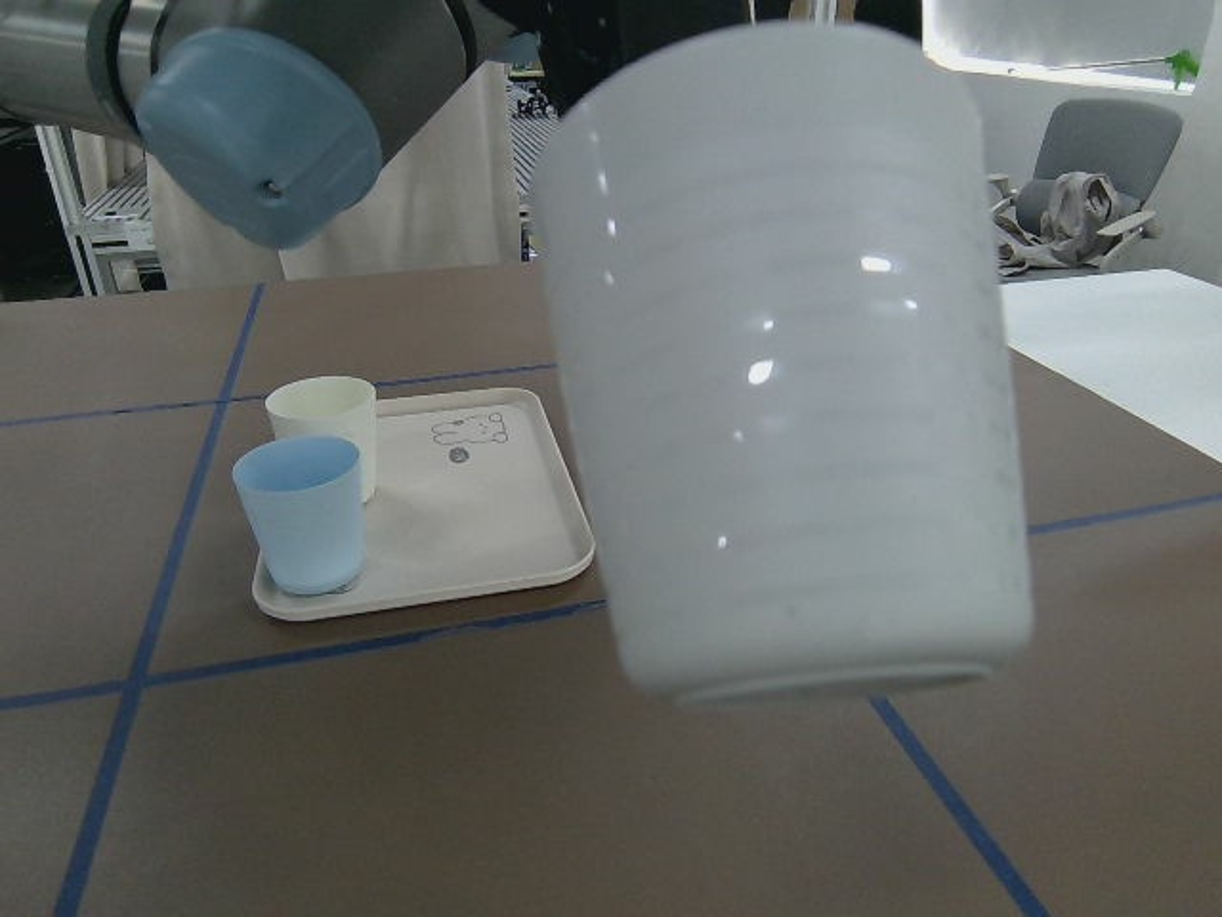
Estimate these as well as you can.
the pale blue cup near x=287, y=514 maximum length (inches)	4.0
